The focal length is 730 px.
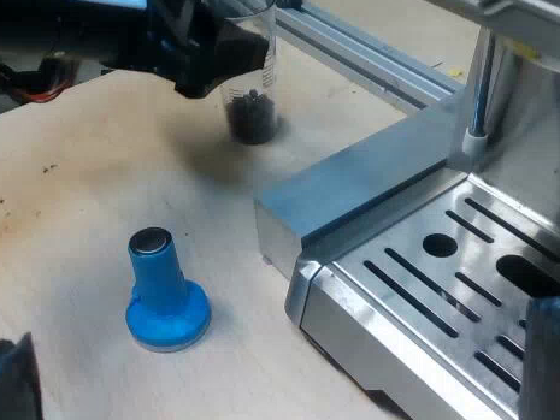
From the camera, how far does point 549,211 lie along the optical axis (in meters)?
0.415

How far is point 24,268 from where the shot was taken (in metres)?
0.499

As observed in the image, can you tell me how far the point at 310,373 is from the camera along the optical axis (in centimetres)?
42.1

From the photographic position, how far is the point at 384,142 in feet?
1.619

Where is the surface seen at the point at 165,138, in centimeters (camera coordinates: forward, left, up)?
(60.1, 9.4, 5.8)

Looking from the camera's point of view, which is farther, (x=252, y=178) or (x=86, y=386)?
(x=252, y=178)

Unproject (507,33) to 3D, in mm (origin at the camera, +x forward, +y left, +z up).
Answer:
(241, -73, 57)

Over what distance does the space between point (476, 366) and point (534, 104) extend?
14.1 cm

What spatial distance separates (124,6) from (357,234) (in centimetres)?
18.8

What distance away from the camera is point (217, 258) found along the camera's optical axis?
49.5 cm

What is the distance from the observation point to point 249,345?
438mm

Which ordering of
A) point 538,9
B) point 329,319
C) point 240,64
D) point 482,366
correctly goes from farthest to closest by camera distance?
point 240,64 → point 329,319 → point 482,366 → point 538,9

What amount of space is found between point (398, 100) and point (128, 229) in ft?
0.800

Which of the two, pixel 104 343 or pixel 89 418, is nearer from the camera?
pixel 89 418

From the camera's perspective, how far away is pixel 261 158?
0.574 meters

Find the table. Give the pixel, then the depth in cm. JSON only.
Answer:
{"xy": [49, 224], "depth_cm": 53.0}

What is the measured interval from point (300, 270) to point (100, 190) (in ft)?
0.693

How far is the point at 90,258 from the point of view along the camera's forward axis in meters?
0.502
